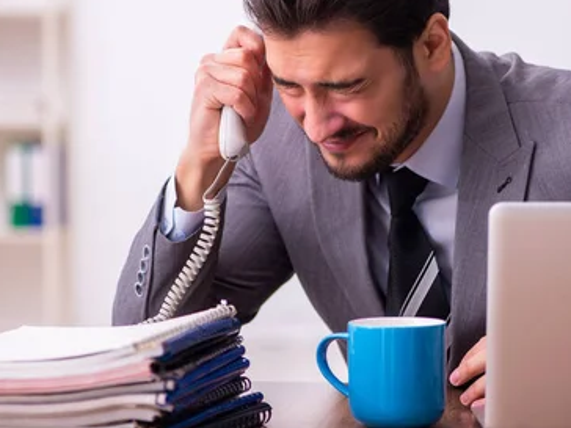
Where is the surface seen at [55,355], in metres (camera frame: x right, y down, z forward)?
(-0.22, 0.13, 1.21)

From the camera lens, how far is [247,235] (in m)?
2.05

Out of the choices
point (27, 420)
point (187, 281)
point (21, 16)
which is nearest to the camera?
point (27, 420)

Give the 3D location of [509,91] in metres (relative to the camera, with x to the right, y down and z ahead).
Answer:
(0.34, -0.19, 1.92)

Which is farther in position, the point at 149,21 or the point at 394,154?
the point at 149,21

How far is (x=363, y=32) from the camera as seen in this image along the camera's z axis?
70.7 inches

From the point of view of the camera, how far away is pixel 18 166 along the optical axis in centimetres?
442

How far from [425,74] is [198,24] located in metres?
2.68

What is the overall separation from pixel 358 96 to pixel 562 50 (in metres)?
2.63

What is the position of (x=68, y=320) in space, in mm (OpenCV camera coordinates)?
(-785, 385, 4584)

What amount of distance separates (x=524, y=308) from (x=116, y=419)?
0.40 metres

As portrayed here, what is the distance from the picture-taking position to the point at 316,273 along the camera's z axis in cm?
202

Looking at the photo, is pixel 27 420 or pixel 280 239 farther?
pixel 280 239

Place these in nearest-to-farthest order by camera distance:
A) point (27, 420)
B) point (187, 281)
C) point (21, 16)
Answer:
point (27, 420)
point (187, 281)
point (21, 16)

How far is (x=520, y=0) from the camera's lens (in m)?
4.28

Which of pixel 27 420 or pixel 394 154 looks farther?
pixel 394 154

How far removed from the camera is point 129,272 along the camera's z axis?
1833 mm

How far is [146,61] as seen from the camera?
14.8ft

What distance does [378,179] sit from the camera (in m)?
1.95

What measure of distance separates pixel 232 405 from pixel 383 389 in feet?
0.53

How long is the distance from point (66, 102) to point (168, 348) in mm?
3468

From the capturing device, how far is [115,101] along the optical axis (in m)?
4.53

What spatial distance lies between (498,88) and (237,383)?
2.51 feet
